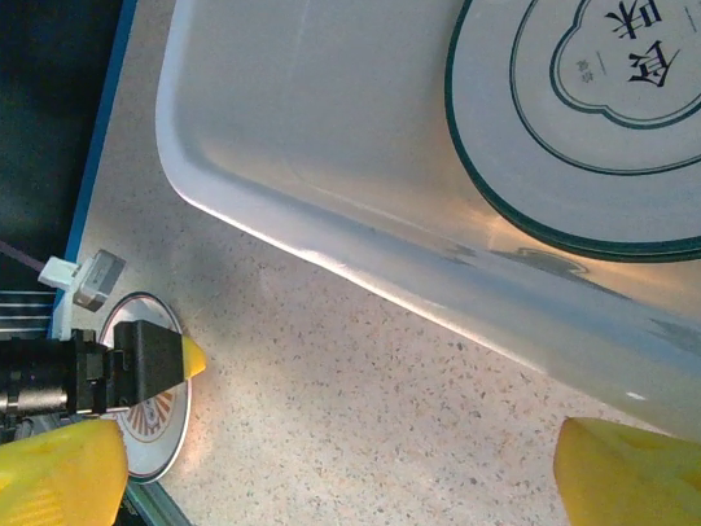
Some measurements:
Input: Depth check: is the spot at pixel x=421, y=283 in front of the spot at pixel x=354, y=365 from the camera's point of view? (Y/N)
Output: Y
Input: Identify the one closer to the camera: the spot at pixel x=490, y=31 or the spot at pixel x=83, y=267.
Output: the spot at pixel x=490, y=31
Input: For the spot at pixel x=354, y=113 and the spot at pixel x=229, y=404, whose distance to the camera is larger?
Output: the spot at pixel x=229, y=404
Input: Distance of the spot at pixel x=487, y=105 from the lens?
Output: approx. 262 mm
